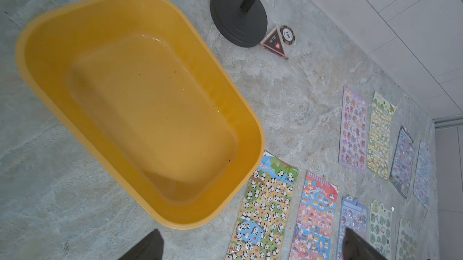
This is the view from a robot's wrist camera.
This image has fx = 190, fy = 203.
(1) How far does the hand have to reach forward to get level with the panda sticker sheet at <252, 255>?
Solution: Roughly 11.0 cm ahead of the tips.
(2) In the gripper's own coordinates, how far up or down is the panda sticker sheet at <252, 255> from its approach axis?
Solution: You'd move 20.0 cm down.
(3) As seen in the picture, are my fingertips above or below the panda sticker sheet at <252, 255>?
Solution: The fingertips appear above the panda sticker sheet at <252, 255> in the picture.
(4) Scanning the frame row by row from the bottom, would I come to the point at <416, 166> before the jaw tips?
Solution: No.
